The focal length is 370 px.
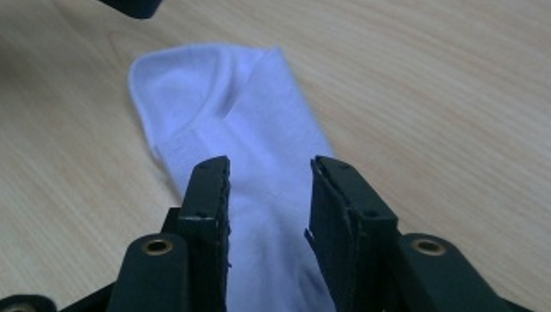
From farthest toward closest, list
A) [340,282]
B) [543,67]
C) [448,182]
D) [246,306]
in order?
1. [543,67]
2. [448,182]
3. [246,306]
4. [340,282]

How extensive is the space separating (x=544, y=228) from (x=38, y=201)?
20.3 centimetres

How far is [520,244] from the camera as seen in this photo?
0.15 m

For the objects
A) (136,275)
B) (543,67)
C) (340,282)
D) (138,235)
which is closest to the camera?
(136,275)

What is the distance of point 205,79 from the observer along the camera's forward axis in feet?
0.59

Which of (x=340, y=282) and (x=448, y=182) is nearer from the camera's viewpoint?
(x=340, y=282)

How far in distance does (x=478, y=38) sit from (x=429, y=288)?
0.20 metres

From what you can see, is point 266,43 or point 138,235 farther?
point 266,43

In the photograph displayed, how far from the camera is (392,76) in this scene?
0.644ft

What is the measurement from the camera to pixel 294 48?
0.20m

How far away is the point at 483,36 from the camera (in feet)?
0.72

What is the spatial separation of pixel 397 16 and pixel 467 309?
0.658 feet

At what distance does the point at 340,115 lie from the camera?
0.18m

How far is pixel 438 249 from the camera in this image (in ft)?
0.23

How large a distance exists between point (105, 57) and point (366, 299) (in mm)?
176

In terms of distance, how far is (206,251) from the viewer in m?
0.07

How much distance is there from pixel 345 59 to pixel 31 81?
161 millimetres

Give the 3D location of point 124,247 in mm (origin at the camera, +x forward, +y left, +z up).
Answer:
(136, 58, -35)

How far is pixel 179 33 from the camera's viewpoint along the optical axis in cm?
20.3

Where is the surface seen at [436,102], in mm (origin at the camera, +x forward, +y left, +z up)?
(189, -77, 26)

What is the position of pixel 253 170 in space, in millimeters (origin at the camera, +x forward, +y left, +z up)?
(143, 9, -6)

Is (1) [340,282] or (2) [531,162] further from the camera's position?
(2) [531,162]

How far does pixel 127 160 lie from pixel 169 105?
0.03 metres
